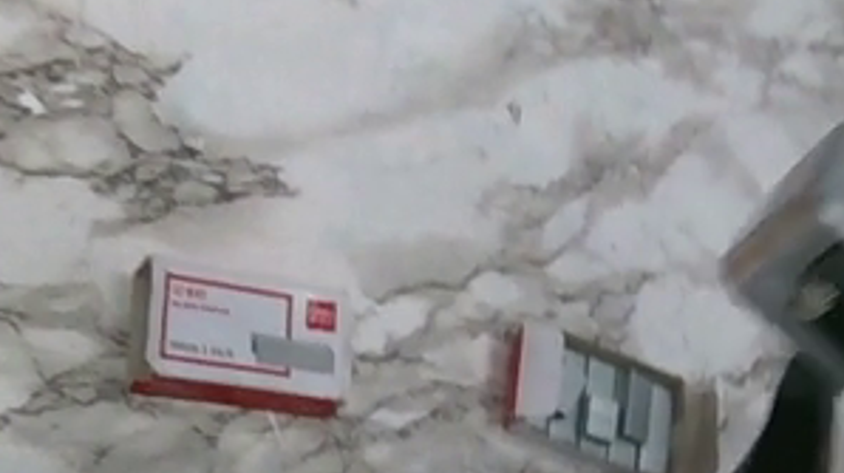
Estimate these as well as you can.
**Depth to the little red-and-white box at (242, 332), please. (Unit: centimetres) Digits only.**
37.7

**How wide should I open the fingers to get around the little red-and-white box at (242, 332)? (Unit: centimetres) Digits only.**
4.1

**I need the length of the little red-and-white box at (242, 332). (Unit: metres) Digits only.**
0.070

